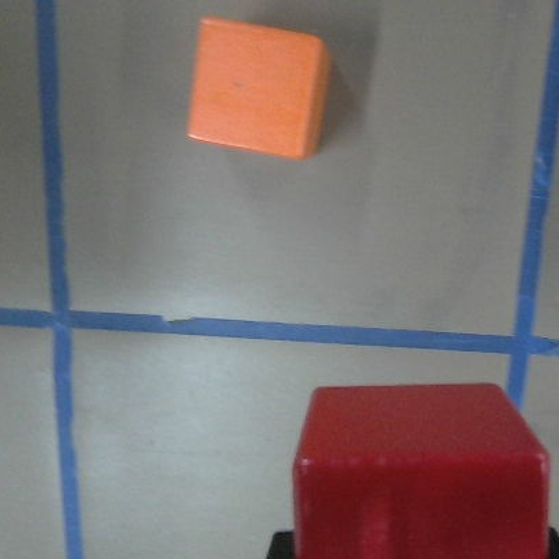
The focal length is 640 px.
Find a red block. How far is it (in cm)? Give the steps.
Position in the image: (422, 478)
Edges: (296, 524), (545, 524)
Size in pixels = 545 − 296 = 249 px
Real size ≈ 5.0 cm
Distance from the camera = focal length × real size ÷ size in pixels = 640 × 5.0 ÷ 249 = 12.9 cm
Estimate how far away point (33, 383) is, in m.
0.355
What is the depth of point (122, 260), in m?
0.334
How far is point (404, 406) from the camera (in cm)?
15.5
